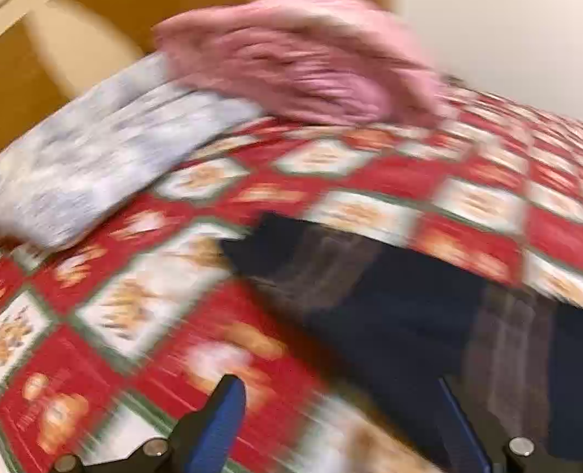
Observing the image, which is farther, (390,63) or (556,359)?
(390,63)

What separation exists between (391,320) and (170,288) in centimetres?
15.4

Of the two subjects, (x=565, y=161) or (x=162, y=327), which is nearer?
(x=162, y=327)

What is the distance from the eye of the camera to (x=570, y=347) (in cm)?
15.6

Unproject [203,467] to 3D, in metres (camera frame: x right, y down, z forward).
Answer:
(-0.024, 0.056, 0.067)

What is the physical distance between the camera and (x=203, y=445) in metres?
0.071

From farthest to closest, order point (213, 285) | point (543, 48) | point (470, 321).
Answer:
point (543, 48)
point (213, 285)
point (470, 321)

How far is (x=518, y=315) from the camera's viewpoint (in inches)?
7.33

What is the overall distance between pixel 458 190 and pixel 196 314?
280 mm

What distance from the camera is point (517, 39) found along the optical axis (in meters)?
1.182

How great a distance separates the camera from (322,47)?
45.6 centimetres

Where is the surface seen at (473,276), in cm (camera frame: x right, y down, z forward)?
(13.5, 2.6, 22.2)

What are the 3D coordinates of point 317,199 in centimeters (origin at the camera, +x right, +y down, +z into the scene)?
(2.4, -3.5, 31.5)

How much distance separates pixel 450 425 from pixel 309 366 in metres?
0.100

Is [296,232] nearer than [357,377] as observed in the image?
No

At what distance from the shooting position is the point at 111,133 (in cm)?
43.1

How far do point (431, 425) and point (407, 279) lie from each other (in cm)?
11.0

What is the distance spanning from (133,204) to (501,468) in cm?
37.7

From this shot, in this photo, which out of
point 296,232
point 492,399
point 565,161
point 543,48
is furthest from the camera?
point 543,48

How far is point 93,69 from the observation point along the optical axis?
0.471 metres

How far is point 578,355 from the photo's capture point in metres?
0.150

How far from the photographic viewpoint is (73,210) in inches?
10.69

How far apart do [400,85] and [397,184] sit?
0.232m
